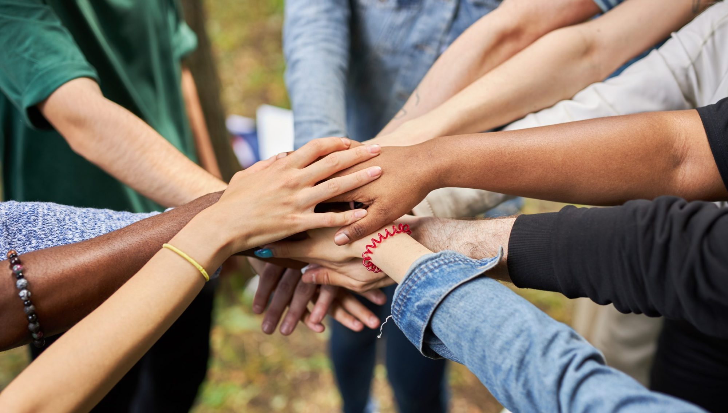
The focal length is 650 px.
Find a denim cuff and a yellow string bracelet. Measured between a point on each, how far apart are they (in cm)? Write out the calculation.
Denim cuff: at (432, 293), depth ≈ 58.3 cm
Yellow string bracelet: at (188, 259), depth ≈ 59.6 cm
Difference in the image plane ≈ 22.3 cm
Depth difference = 59.6 - 58.3 = 1.3 cm
Total distance = sqrt(difference in the image plane^2 + depth difference^2) = sqrt(22.3^2 + 1.3^2) = 22.3 cm
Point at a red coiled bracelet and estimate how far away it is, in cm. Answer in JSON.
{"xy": [376, 241], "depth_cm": 69.2}
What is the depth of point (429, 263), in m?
0.607
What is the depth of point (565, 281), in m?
0.588
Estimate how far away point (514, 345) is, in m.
0.523
